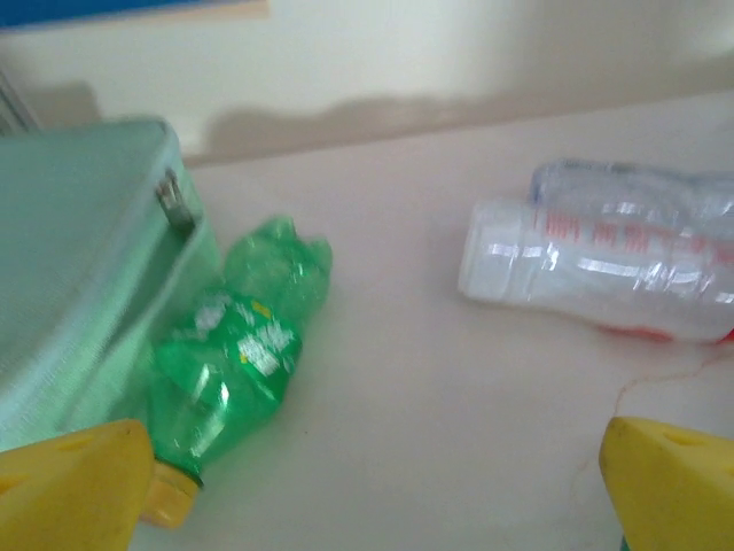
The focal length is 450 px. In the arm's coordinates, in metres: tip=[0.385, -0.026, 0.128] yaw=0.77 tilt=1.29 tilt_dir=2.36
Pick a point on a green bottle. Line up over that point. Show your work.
Green bottle: at (229, 367)
Spot straight below the gripper: below the image
Offset right in the image ≈ -0.068 m
Offset up in the image ≈ 0.071 m
Image right, in the arm's axes = (cos(yaw), sin(yaw)) = (cos(0.77), sin(0.77)) = (0.718, 0.696)
Image up, in the arm's axes = (-sin(yaw), cos(yaw)) = (-0.696, 0.718)
Move = offset right × image right + offset up × image up = -0.068 × (0.718, 0.696) + 0.071 × (-0.696, 0.718) = (-0.098, 0.004) m
Goal = tip + move = (0.385, -0.026) + (-0.098, 0.004) = (0.287, -0.022) m
Length of the move = √((-0.098)² + 0.004²) = 0.098 m
Lined up before the move (within 0.02 m)? 0.098 ≥ 0.02, so no
